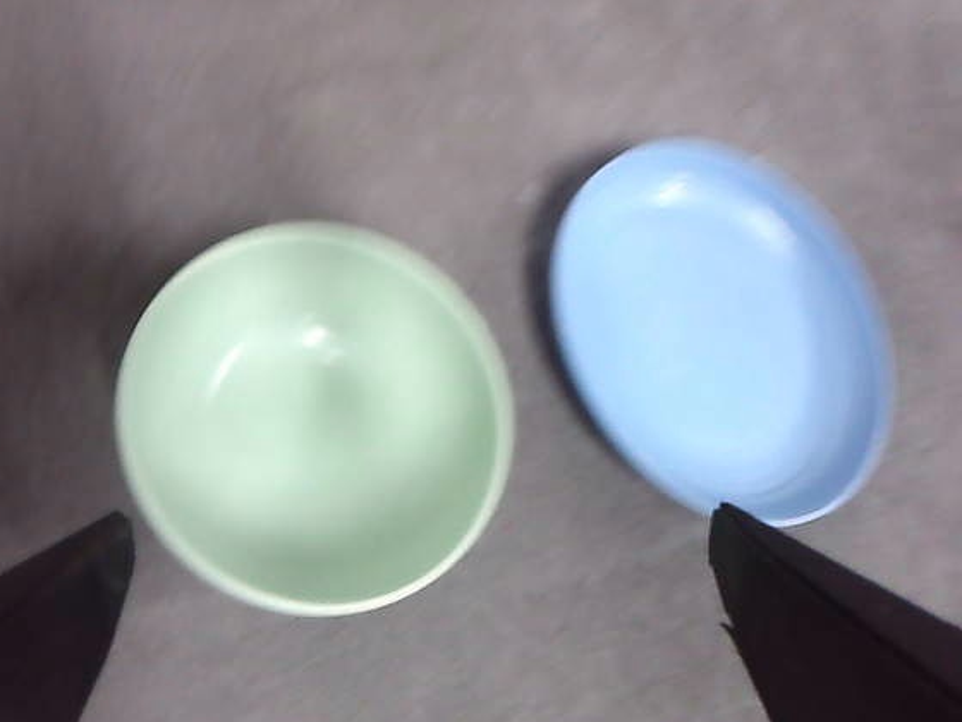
- Estimate how far from the lens the plate is. In inches, please. Roughly is fine.
- approximately 16in
- Is the width of the bowl above 4in?
- yes
- Could you estimate how far the bowl is from the camera? In inches, please. Roughly is fine.
- approximately 13in
